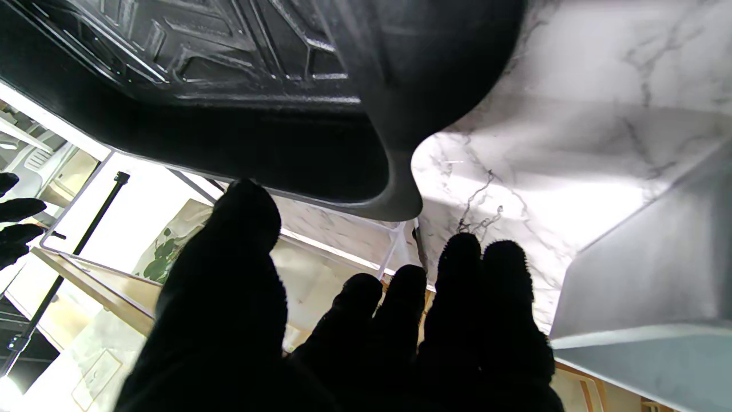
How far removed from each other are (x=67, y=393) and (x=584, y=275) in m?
1.147

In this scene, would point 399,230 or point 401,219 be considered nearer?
point 401,219

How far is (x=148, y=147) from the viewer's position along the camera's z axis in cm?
26.9

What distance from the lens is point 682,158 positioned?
117 mm

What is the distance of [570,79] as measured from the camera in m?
0.110

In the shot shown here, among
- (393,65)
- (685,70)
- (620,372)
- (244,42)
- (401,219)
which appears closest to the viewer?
(393,65)

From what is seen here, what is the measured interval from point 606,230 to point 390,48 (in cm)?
18.1

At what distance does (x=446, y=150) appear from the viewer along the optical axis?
0.176 meters

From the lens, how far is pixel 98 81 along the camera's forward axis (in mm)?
286

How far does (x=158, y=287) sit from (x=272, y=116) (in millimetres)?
352

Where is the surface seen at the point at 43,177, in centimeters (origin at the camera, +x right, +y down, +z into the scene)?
(-132.2, -17.5, 128.6)

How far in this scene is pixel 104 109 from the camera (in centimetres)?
29.4

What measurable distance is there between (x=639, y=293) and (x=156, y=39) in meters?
0.291

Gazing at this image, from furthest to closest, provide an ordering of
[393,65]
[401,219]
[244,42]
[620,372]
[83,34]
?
[83,34], [620,372], [244,42], [401,219], [393,65]

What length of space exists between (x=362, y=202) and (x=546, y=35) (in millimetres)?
91

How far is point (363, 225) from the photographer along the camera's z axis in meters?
0.363

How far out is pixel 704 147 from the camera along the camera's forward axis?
0.110 m

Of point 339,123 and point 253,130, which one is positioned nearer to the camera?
point 339,123

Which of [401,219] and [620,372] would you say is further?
[620,372]

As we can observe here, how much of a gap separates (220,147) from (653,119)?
23.3 cm

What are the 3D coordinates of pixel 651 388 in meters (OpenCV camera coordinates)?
(0.177, 0.103, 0.186)

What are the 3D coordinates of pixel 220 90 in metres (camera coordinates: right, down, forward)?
(-0.100, -0.092, 0.224)

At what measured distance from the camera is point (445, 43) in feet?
0.180
